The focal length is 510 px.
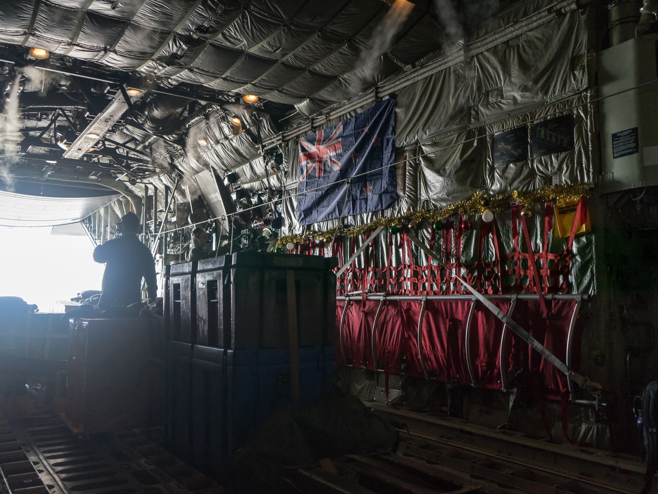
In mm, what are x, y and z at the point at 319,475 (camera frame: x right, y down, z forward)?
(-68, 1572, 3512)

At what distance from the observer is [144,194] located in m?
17.2

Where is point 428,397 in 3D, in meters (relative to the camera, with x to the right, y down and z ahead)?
(1.37, 2.08, 7.02)

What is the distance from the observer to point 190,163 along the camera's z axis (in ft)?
43.5

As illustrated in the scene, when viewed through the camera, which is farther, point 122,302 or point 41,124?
point 41,124

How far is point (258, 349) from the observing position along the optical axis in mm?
4127

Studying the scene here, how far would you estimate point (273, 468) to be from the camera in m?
3.57

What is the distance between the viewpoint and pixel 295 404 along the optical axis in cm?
413

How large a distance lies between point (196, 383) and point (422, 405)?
361 cm

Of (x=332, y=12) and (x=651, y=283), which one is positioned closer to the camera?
(x=651, y=283)

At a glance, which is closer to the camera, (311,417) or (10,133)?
(311,417)

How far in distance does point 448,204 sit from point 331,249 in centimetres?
268

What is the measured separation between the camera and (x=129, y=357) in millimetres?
5666

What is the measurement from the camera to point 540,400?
5541 millimetres

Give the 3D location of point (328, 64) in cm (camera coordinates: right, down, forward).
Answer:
(0, -281, 787)

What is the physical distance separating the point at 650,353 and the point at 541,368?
42.3 inches

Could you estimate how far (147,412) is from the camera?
569 cm

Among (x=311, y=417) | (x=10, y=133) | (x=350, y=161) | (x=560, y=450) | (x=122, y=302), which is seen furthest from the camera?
(x=10, y=133)

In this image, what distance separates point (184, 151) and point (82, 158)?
3.70 m

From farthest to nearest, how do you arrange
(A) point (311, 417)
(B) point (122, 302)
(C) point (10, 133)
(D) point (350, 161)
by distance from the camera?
1. (C) point (10, 133)
2. (D) point (350, 161)
3. (B) point (122, 302)
4. (A) point (311, 417)

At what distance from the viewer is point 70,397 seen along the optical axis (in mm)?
5822

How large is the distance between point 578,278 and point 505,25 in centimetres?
333

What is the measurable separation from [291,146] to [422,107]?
3.63 metres
